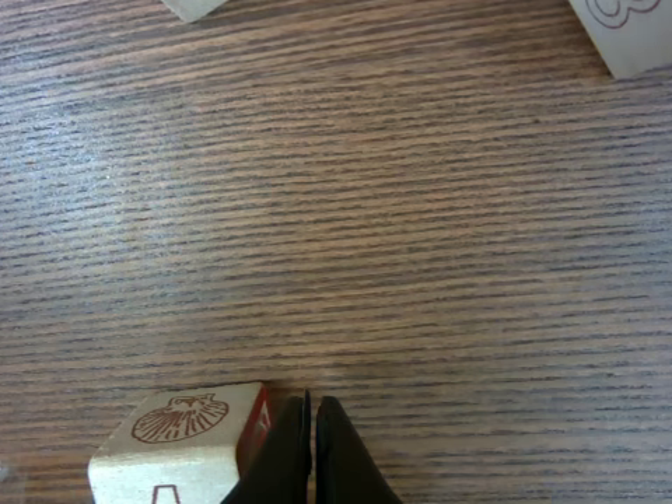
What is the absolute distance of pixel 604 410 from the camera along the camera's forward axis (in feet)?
0.36

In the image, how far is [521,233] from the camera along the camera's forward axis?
0.10 metres

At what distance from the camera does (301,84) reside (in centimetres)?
9.9

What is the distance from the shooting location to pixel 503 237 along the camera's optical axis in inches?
4.08

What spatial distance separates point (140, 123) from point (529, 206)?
9.0 centimetres

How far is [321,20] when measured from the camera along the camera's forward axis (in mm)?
97

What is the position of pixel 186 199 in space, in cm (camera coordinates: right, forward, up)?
(-3.5, 10.5, 1.2)

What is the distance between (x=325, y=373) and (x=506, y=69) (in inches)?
3.13

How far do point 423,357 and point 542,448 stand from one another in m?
0.04

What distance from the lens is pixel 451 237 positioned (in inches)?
4.10

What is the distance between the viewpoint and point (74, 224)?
107 millimetres

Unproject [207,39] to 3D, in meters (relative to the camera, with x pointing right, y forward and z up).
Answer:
(-0.028, 0.098, 0.047)

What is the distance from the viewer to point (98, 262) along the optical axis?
10.8 centimetres

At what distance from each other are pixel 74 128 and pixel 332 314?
0.07 m

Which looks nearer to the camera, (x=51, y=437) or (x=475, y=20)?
(x=475, y=20)
